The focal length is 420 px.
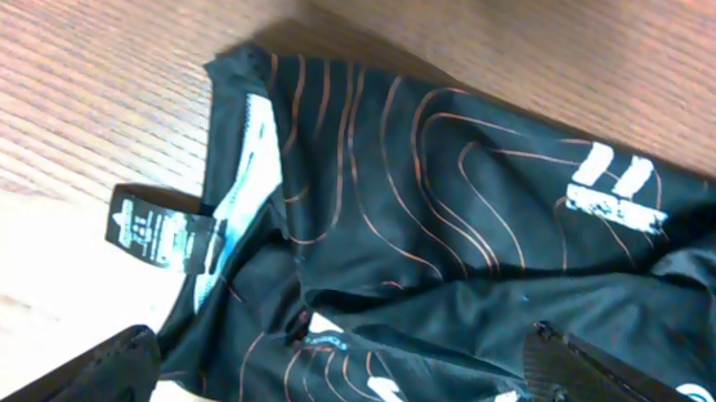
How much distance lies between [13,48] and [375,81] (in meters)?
0.158

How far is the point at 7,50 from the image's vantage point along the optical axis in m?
0.174

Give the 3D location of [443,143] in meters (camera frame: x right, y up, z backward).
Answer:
(0.038, 0.025, -0.187)

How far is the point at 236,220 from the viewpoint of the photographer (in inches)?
7.62

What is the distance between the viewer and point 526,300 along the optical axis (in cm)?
19.9

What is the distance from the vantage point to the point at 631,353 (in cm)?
20.3

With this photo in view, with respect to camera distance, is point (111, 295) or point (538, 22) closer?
point (538, 22)

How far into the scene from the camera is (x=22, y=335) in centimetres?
21.3

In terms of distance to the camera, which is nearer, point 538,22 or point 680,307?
point 538,22

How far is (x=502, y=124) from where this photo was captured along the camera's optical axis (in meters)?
0.188

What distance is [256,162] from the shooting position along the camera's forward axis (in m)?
0.186

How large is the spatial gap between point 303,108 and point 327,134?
0.58 inches

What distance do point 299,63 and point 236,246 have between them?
0.089 m

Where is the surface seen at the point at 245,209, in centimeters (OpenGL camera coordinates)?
(-5.2, -0.4, -19.2)

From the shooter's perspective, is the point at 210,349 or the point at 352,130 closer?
the point at 352,130

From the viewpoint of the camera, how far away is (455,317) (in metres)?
0.195

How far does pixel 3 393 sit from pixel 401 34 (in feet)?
0.930

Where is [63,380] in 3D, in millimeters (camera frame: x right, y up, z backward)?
(-47, -29, -64)

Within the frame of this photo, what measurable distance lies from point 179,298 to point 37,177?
8.8 cm

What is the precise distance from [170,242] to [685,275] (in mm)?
244

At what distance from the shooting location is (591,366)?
0.247 feet
